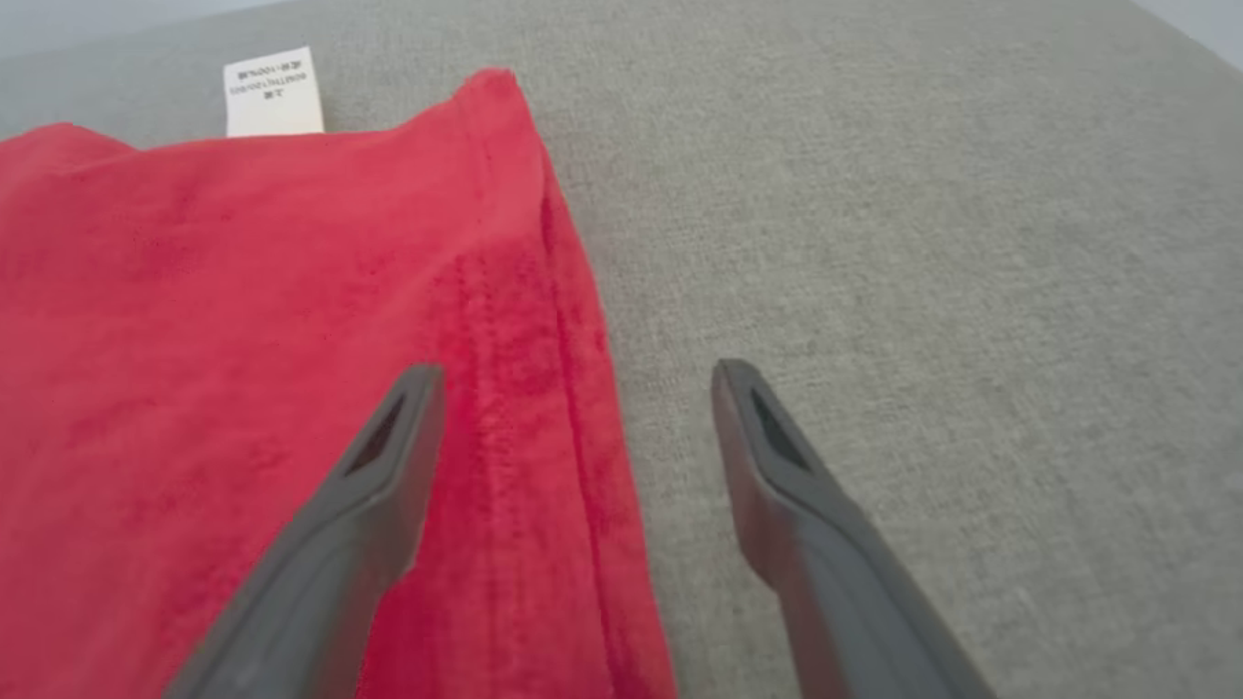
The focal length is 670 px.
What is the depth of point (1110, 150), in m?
0.180
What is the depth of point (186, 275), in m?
0.156
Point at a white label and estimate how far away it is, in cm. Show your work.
Location: (274, 92)
Edge pixels: (224, 96), (318, 89)
Size in the image = √((318 − 224)² + (96 − 89)²) = 94 px
True size ≈ 2.7 cm
Depth = focal length × true size ÷ size in the image = 670 × 2.7 ÷ 94 = 19.2 cm
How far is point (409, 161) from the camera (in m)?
0.178
